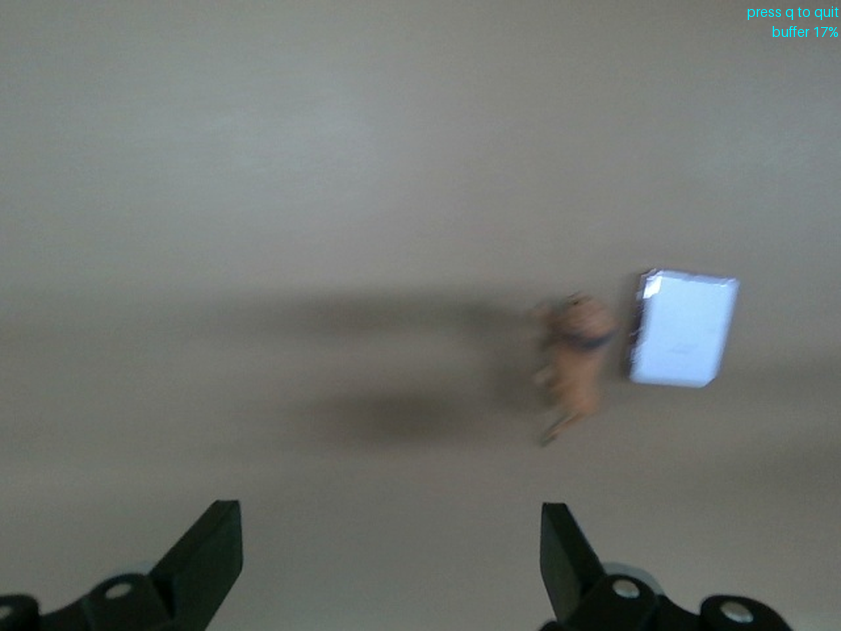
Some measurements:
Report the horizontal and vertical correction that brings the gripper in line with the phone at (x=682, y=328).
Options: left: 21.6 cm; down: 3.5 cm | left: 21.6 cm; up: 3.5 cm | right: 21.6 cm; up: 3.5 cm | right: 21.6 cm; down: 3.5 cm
right: 21.6 cm; up: 3.5 cm

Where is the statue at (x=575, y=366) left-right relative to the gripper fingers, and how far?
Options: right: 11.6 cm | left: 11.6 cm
right: 11.6 cm

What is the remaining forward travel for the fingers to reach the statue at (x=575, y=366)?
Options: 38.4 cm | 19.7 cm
19.7 cm

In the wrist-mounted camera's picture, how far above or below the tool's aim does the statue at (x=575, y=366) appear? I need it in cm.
up: 1.3 cm

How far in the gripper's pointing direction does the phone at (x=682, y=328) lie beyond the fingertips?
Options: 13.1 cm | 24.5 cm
24.5 cm

